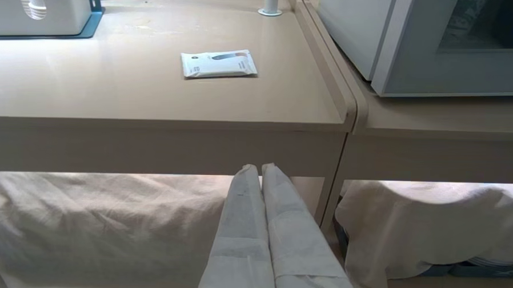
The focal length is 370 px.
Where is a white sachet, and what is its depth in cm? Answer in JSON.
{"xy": [226, 63], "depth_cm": 64.9}
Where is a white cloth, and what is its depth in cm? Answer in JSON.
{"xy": [419, 226], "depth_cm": 82.9}
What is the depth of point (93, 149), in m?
0.555
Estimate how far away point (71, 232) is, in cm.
85.2
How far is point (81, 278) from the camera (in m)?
0.890
